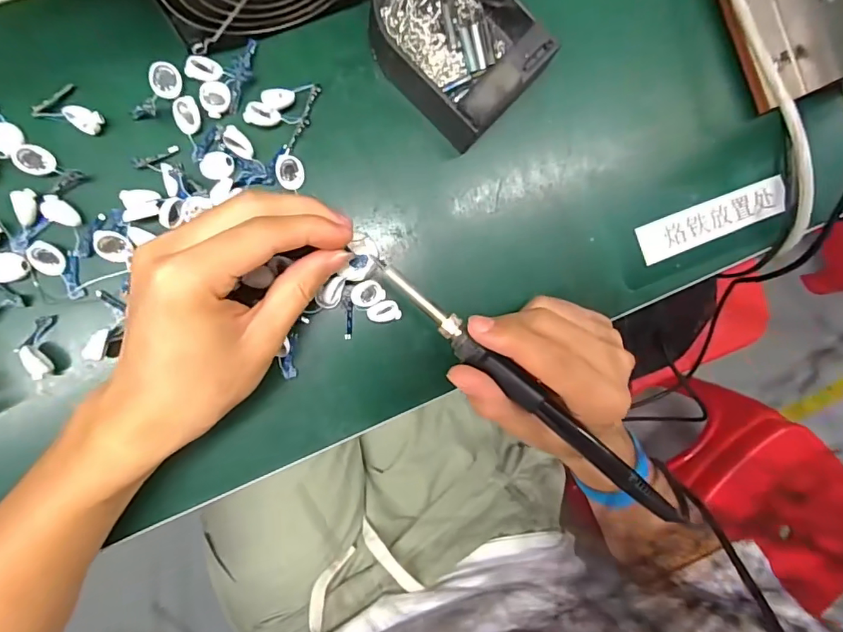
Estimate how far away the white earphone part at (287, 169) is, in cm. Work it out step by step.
Edges: (288, 152), (288, 190)
Real size ~ 2.2 cm
Apparent size = 190 - 152 = 38 px
Focal length ~ 490 px
Distance = focal length * real size / apparent size = 490 * 2.2 / 38 = 28.4 cm
